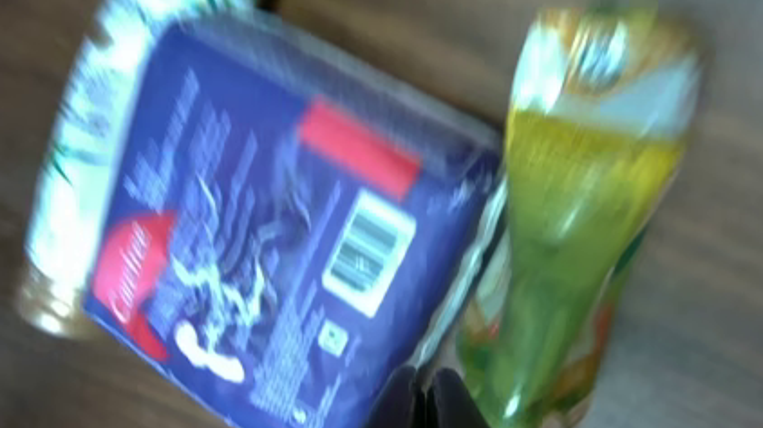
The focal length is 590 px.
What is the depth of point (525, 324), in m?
0.155
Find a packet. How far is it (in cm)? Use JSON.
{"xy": [304, 188], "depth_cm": 17.6}
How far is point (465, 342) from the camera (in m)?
0.186
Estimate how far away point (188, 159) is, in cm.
19.2
